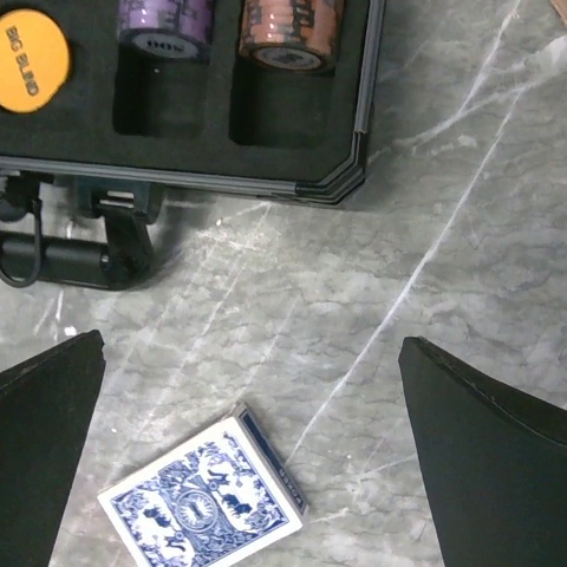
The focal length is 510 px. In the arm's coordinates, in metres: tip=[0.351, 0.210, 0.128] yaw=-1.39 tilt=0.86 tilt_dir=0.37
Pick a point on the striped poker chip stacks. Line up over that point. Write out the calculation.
Striped poker chip stacks: at (164, 24)
Where the gripper would land: (306, 310)
Gap right in the image ≈ -0.045 m
Gap up in the image ≈ 0.116 m
Image right, in the arm's axes = (cos(yaw), sin(yaw)) = (cos(-1.39), sin(-1.39)) = (0.180, -0.984)
Image up, in the arm's axes = (-sin(yaw), cos(yaw)) = (0.984, 0.180)
Move = gap right · image right + gap up · image up = -0.045 · (0.180, -0.984) + 0.116 · (0.984, 0.180) = (0.106, 0.065) m
Target = tip + move = (0.351, 0.210) + (0.106, 0.065) = (0.457, 0.275) m
Length of the move = √(0.106² + 0.065²) = 0.124 m
Lined up already (within 0.02 m)? 0.124 ≥ 0.02, so no
